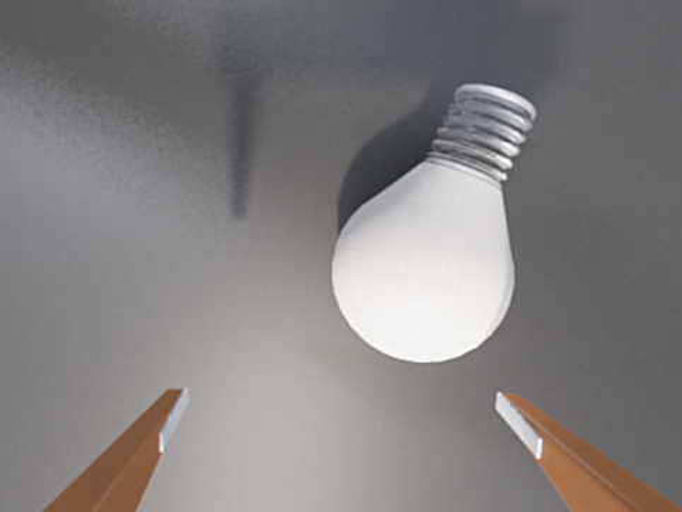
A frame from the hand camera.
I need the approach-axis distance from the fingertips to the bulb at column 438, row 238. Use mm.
Approx. 10 mm.
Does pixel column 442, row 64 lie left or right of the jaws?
Right.
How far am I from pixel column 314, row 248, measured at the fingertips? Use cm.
Approx. 6.9 cm.
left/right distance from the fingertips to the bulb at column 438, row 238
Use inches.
1.0 in right.
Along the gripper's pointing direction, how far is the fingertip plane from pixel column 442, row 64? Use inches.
Approx. 2.5 in.
